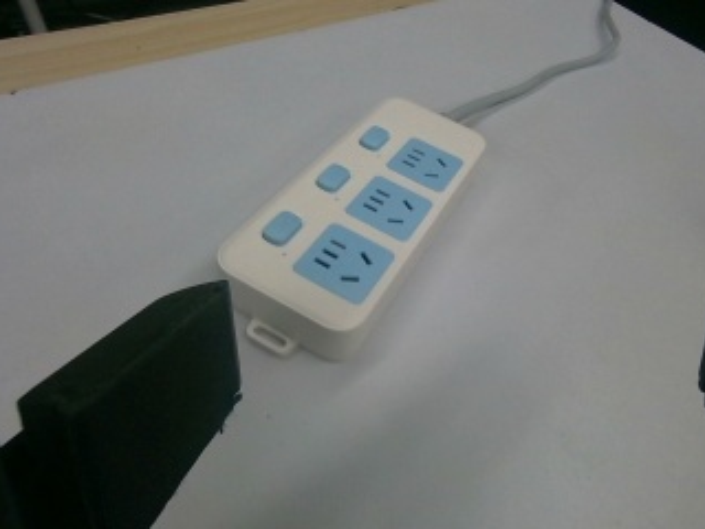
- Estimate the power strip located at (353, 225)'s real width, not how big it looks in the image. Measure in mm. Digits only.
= 72
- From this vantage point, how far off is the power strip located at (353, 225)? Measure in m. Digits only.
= 0.226
